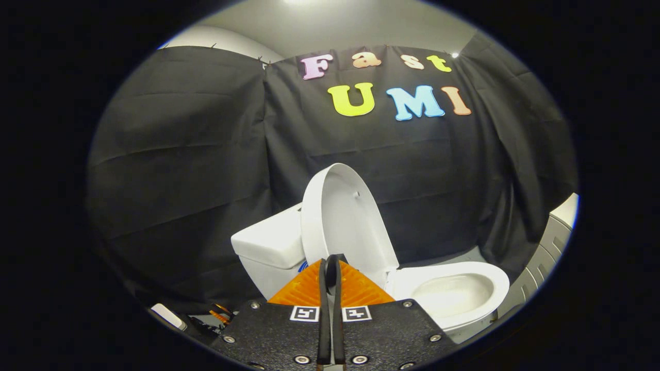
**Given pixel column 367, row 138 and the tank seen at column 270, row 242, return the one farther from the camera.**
Pixel column 367, row 138

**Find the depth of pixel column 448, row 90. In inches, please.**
34.6 in

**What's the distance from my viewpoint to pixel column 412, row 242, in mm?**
1043 mm

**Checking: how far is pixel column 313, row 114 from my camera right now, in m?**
1.034 m

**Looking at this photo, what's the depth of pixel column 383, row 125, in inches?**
40.2 in

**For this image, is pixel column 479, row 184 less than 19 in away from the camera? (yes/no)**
No

